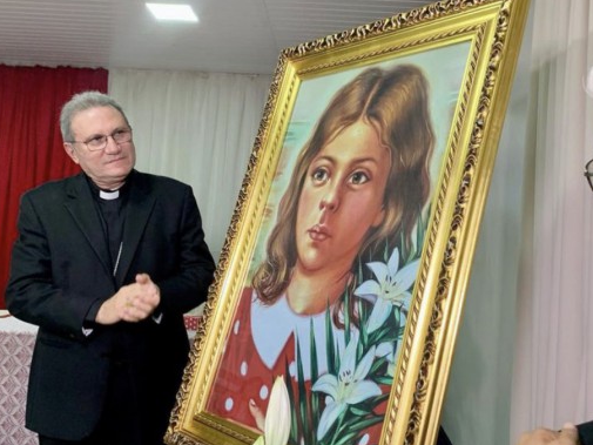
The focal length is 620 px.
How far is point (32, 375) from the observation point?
2037 millimetres

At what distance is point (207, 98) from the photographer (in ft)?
23.0

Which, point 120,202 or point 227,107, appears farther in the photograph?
point 227,107

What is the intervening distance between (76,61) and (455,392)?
504cm

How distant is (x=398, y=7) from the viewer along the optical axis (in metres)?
4.42

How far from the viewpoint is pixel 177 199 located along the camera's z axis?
7.00ft

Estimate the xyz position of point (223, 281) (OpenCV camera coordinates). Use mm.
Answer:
(-207, 169, 1817)

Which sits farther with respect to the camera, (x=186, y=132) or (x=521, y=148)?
(x=186, y=132)

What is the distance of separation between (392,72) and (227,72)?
5.59m

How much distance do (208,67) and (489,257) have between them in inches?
165

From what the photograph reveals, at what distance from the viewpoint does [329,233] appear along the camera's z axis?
157cm

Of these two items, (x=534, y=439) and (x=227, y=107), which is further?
(x=227, y=107)

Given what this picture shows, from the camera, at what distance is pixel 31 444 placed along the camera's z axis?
3476 mm

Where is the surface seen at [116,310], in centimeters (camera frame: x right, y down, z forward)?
(-51, 25, 183)

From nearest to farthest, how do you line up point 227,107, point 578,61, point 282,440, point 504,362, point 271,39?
1. point 282,440
2. point 578,61
3. point 504,362
4. point 271,39
5. point 227,107

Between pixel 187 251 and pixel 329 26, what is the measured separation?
3.42 m

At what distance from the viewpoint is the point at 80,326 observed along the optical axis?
187cm

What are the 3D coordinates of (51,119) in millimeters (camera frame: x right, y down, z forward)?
(-2614, -1104, 6981)

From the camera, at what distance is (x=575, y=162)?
2.05m

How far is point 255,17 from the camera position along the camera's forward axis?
16.3 feet

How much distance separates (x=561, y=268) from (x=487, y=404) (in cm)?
159

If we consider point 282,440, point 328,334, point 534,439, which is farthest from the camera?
point 328,334

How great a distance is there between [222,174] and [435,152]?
5.69 m
